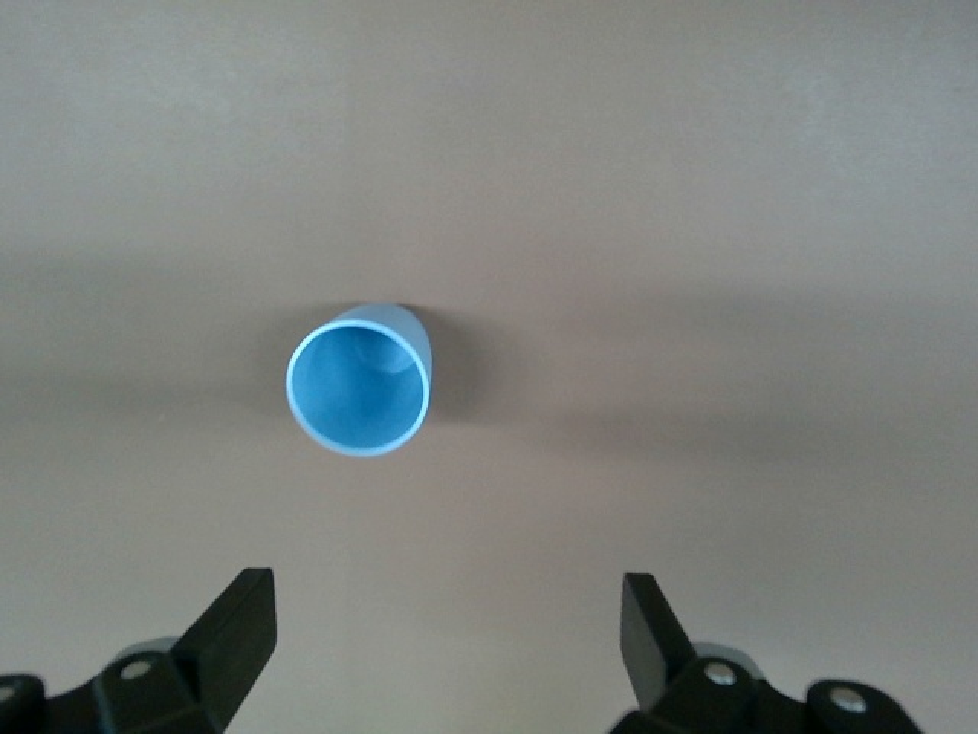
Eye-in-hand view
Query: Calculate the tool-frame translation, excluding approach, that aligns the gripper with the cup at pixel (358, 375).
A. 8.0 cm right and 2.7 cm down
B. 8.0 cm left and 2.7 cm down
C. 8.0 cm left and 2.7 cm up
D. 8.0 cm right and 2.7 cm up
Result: C.
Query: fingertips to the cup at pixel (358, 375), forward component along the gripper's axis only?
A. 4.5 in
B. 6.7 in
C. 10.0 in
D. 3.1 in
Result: C.
